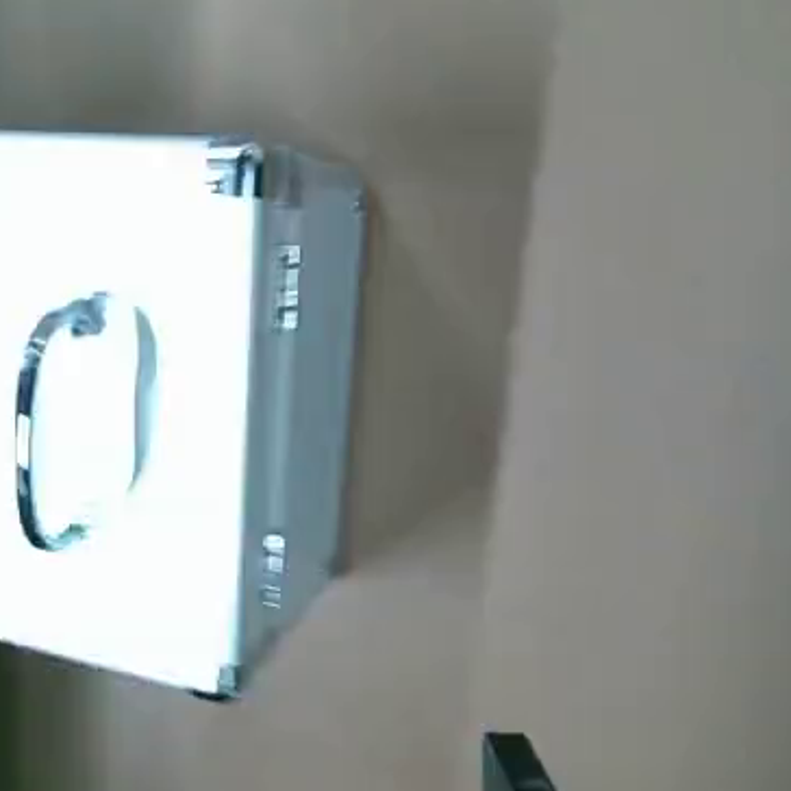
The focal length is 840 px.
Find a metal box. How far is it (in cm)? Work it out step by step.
Location: (151, 292)
Edges: (138, 674), (154, 137)
Span in the image = sqrt((154 - 138)^2 + (674 - 137)^2) = 537 px
Physical span: about 24.2 cm
Depth = focal length * physical span / span in the image = 840 * 24.2 / 537 = 37.9 cm
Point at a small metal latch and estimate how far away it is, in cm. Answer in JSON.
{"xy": [292, 255], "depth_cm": 37.3}
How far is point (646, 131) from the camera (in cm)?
41.3
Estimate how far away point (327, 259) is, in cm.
41.6
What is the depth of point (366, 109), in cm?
45.7
